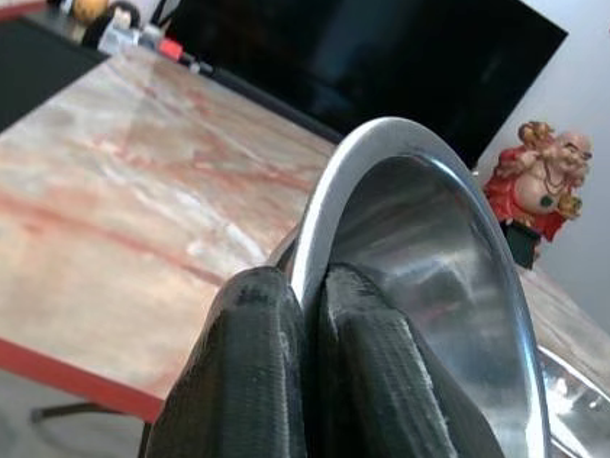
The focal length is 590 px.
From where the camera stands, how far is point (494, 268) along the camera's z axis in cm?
18.8

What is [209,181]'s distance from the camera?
1.963ft

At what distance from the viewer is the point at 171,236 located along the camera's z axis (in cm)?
44.9

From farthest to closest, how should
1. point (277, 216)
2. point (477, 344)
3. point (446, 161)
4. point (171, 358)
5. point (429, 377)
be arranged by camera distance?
1. point (277, 216)
2. point (171, 358)
3. point (477, 344)
4. point (446, 161)
5. point (429, 377)

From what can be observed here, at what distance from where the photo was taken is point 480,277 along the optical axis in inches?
7.43

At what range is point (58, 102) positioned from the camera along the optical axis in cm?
57.9

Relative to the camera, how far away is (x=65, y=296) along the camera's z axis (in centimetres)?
31.8

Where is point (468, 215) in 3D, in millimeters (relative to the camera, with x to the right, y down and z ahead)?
(48, -4, 179)

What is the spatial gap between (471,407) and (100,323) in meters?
0.282

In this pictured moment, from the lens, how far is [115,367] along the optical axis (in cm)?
29.1

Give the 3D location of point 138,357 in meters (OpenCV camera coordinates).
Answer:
(-0.090, 0.069, 0.307)

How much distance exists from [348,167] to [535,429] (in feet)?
0.396

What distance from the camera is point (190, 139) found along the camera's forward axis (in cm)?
69.3

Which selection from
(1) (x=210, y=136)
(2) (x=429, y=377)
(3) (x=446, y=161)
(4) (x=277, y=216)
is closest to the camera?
(2) (x=429, y=377)

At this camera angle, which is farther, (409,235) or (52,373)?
(52,373)

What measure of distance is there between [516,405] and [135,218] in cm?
33.0

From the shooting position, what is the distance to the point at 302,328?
0.269ft

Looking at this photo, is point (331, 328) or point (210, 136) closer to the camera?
point (331, 328)

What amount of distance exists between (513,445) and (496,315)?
4.0cm

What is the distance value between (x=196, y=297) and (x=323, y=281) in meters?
0.308

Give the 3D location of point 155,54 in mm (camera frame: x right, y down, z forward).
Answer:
(-262, -306, 1016)
